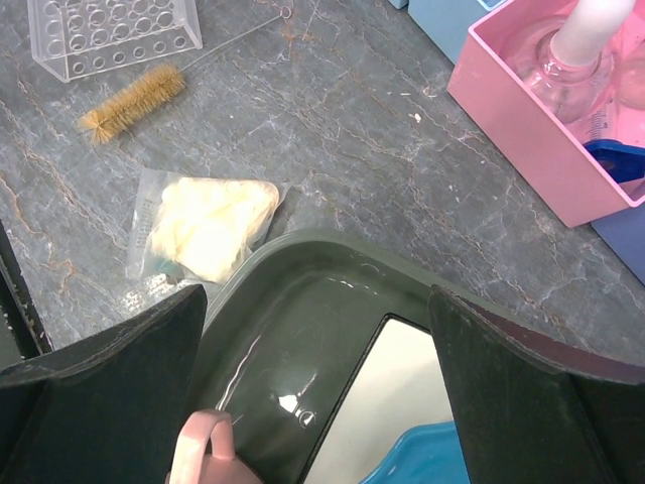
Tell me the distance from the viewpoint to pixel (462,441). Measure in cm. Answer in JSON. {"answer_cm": 11.7}
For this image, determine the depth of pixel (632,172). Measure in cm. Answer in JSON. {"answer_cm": 26.4}
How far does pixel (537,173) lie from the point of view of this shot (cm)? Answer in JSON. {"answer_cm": 28.5}
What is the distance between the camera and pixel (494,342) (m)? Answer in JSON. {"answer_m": 0.094}
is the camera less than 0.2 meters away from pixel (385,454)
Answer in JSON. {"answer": false}
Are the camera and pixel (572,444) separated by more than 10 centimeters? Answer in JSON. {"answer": false}
